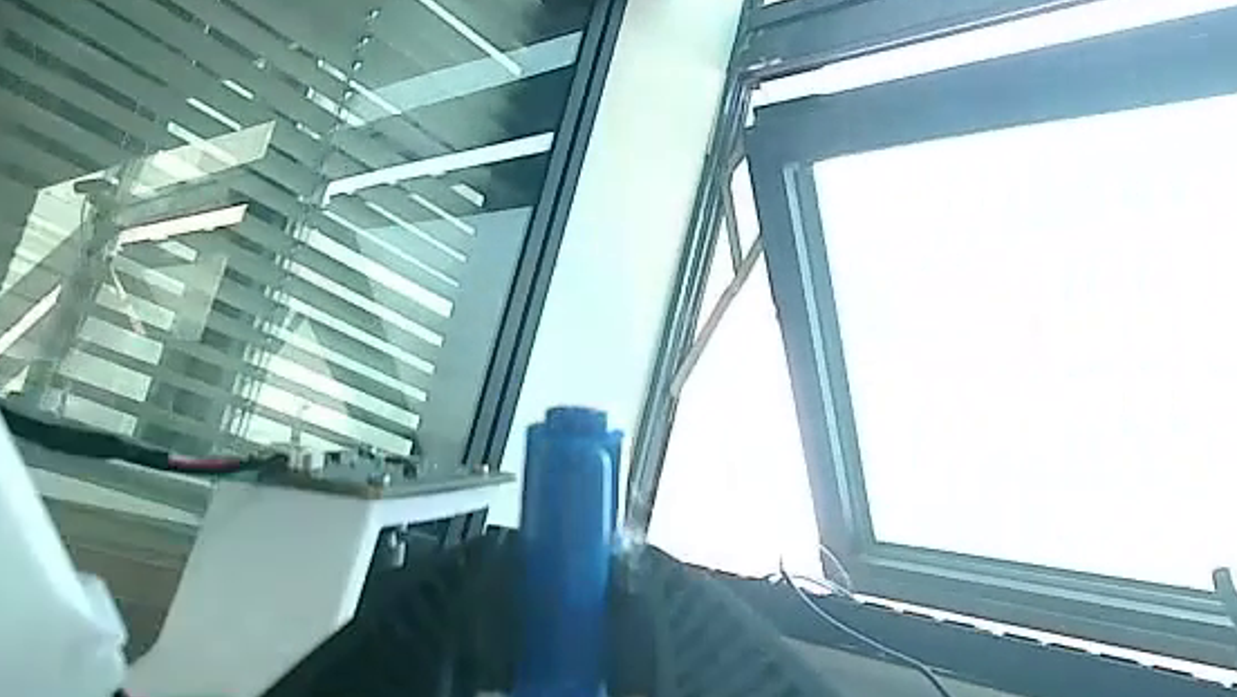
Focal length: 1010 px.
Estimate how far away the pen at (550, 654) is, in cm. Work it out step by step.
Real size ≈ 1.1 cm
Endpoints: (516, 652), (607, 659)
Size in the image = √((607 − 516)² + (659 − 652)²) = 91 px
Depth = focal length × real size / size in the image = 1010 × 1.1 / 91 = 12.2 cm
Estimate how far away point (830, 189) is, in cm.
105.3
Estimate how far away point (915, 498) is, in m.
1.05
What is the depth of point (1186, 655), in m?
0.84
